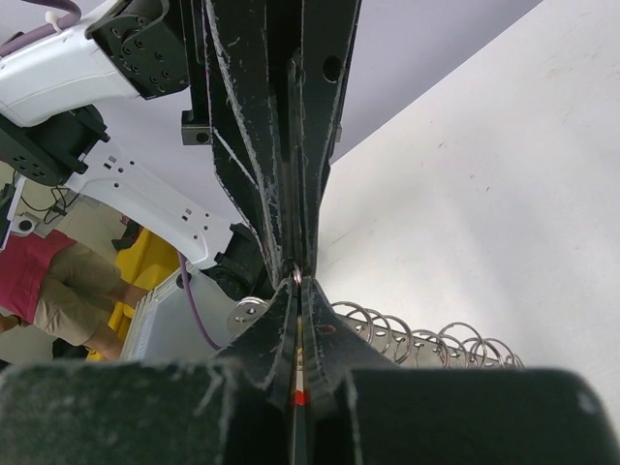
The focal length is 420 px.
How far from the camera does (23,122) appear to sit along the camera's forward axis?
0.394 m

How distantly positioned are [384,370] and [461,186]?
530 millimetres

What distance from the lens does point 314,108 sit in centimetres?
15.5

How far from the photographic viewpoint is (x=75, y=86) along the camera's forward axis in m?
0.335

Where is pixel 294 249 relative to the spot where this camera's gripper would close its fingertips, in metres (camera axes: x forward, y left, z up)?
(0.007, 0.002, 0.013)

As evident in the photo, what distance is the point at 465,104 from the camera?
0.619 metres

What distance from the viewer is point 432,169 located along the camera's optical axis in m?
0.586

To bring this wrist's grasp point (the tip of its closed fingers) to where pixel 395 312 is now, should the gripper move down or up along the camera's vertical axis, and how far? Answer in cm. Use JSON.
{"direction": "down", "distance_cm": 7.3}

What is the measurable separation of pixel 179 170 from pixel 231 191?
27.48 inches

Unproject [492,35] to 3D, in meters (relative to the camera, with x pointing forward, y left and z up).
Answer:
(0.689, -0.300, 0.324)

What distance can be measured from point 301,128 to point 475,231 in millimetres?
369

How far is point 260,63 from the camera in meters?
0.151

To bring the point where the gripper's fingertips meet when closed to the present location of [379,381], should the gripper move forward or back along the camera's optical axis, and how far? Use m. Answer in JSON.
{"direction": "back", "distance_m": 0.117}

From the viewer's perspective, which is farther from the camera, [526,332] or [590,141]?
[590,141]

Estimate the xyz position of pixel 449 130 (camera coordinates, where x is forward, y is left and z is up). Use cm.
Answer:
(61.1, -20.2, 14.9)

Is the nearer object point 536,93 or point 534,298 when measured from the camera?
point 534,298

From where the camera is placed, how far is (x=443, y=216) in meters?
0.519

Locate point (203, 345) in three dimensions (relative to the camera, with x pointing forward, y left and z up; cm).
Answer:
(74.3, 19.0, -20.2)

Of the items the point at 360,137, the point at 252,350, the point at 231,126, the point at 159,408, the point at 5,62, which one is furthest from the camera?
the point at 360,137

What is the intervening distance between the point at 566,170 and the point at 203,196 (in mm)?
663

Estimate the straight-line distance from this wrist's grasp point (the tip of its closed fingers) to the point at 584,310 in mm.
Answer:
304

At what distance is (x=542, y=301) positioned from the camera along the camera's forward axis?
1.218ft

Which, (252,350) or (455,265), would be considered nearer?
(252,350)

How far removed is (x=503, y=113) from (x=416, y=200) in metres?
0.158

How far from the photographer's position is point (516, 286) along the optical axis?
397mm

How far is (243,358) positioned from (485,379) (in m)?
0.054

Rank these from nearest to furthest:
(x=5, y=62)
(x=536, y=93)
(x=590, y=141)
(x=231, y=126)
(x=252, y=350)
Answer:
(x=252, y=350) < (x=231, y=126) < (x=5, y=62) < (x=590, y=141) < (x=536, y=93)
